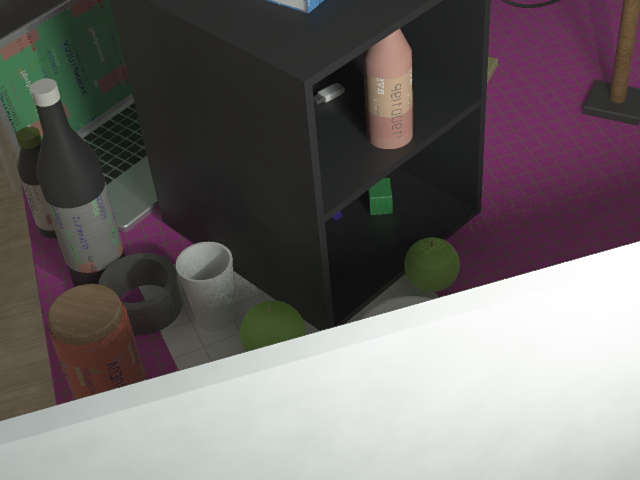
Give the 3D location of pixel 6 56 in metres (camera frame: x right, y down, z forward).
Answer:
(-0.433, -0.254, 1.464)

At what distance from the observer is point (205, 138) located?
4.057ft

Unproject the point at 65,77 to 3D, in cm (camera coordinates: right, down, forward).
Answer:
(-37.2, -23.8, 155.0)

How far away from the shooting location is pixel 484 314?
76.2 centimetres

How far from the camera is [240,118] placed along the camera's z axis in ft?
3.783

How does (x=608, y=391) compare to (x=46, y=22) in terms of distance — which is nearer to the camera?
(x=608, y=391)

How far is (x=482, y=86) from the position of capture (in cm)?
128.0

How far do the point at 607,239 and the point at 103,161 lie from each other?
72.1 centimetres

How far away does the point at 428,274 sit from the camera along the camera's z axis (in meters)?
1.288

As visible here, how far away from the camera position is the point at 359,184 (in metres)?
1.192

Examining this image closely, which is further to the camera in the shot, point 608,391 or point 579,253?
point 579,253

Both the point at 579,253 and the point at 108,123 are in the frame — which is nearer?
the point at 579,253

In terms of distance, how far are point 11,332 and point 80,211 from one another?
1145mm

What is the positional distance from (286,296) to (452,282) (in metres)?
0.206

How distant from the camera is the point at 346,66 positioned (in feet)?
4.465

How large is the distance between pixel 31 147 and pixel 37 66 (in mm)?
197

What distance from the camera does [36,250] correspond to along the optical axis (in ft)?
4.726
